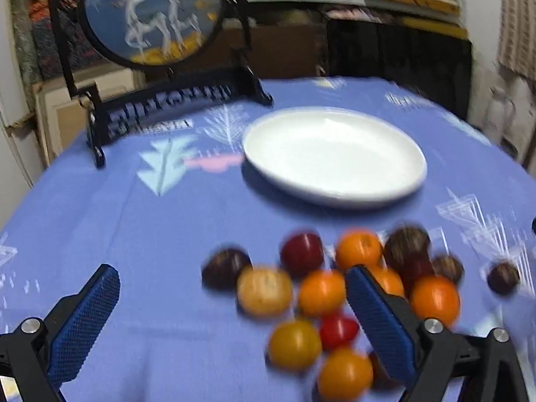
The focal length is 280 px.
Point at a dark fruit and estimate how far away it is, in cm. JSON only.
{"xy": [221, 271], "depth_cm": 21.9}
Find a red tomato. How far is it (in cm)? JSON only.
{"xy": [338, 330], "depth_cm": 16.1}
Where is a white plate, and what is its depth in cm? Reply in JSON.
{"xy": [327, 156], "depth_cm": 37.9}
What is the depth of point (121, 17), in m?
0.404
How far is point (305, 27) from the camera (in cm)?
111.3
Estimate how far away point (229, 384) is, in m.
0.156
